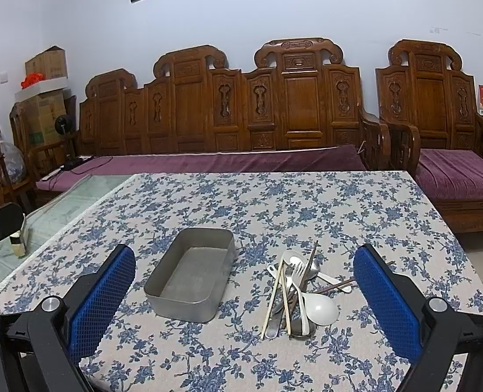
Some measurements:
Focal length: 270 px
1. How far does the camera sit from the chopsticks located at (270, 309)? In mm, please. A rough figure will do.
approximately 421 millimetres
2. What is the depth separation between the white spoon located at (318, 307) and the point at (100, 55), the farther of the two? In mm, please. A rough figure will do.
approximately 1321 millimetres
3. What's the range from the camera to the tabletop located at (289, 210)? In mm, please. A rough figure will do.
approximately 710 millimetres
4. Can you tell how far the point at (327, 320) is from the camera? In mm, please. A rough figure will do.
approximately 382 millimetres
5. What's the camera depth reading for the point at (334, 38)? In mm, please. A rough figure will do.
approximately 1312 millimetres
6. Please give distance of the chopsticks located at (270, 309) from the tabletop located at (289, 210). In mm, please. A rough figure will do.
approximately 337 millimetres
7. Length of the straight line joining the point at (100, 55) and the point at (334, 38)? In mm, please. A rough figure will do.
approximately 1738 millimetres
